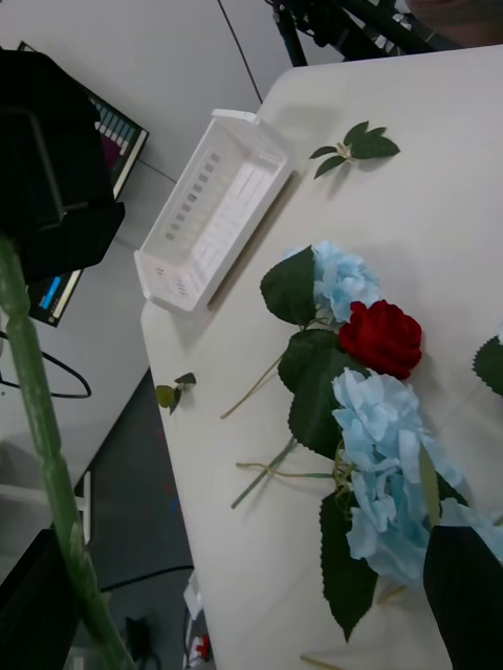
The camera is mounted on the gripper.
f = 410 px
[request] Give the depth of the spot at pixel (285,539) relative to the camera.
(a) 44.1 centimetres (b) 20.3 centimetres (c) 29.9 centimetres
[reply] (a) 44.1 centimetres
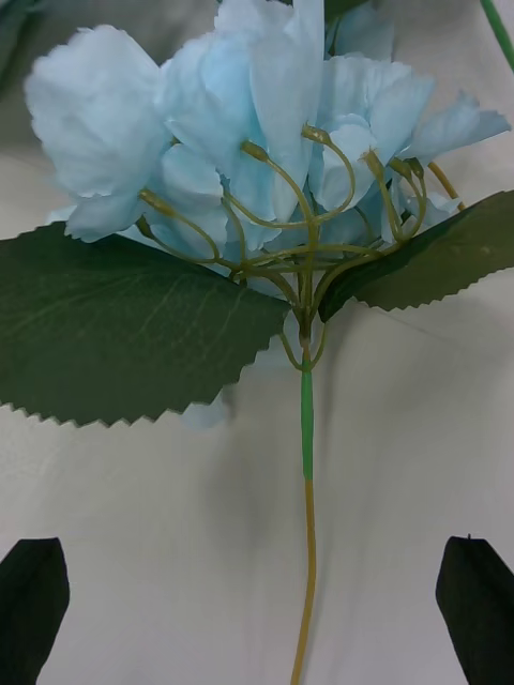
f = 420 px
[request] Give the depth of the spot at pixel (464,466) relative to the camera.
(a) 13.1 centimetres (b) 30.2 centimetres (c) 19.9 centimetres (d) 8.6 centimetres
[reply] (c) 19.9 centimetres
